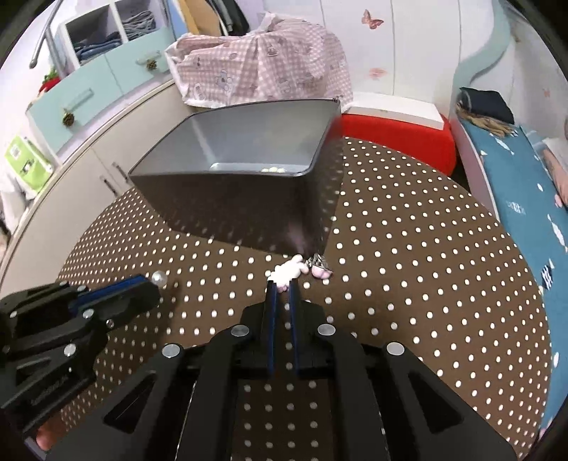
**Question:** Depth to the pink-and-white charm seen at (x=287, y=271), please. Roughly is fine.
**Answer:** 13 cm

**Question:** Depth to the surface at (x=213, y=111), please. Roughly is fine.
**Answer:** 17 cm

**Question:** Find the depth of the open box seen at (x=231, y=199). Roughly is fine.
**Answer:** 11 cm

